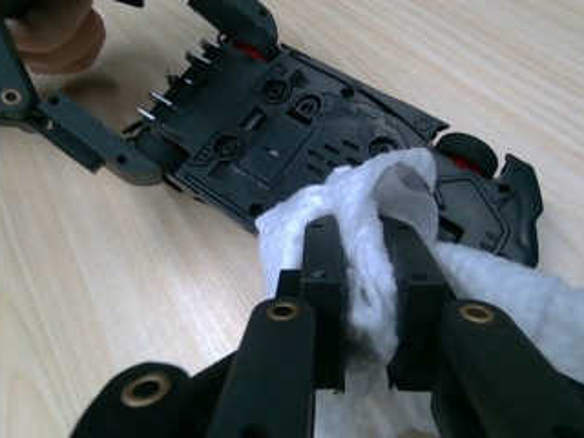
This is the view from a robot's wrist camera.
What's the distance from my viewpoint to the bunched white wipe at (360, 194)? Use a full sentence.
The bunched white wipe at (360, 194) appears at a camera distance of 3.5 in.
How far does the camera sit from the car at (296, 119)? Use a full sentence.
The depth of the car at (296, 119) is 5.5 in.
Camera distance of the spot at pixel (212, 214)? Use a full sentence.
The scene depth at the spot at pixel (212, 214) is 6.9 in.
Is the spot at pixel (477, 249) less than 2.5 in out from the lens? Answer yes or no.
No
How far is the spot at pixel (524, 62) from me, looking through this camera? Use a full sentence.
The scene depth at the spot at pixel (524, 62) is 6.5 in.
